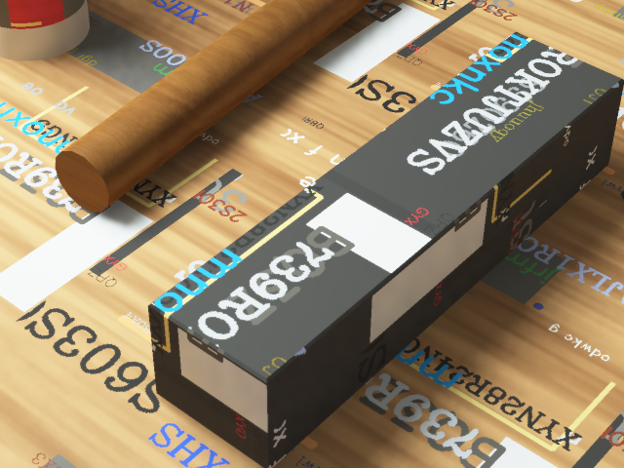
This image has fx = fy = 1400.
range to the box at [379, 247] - 416 millimetres
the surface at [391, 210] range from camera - 428 millimetres
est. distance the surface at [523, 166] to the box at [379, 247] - 62 millimetres
